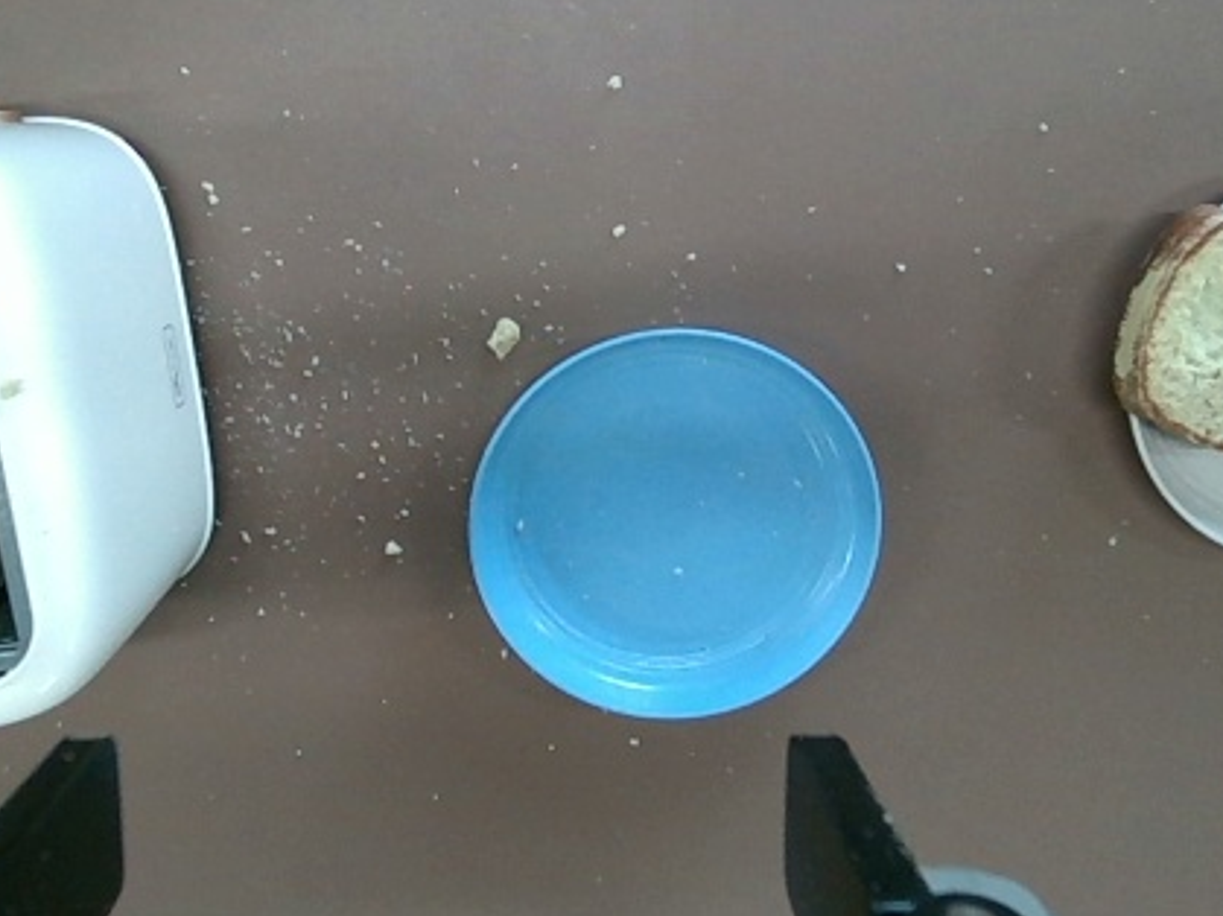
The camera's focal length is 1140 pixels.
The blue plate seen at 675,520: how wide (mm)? 200
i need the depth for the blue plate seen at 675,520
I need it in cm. 56
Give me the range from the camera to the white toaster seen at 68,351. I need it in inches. 16
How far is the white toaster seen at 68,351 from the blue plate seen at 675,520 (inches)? 12
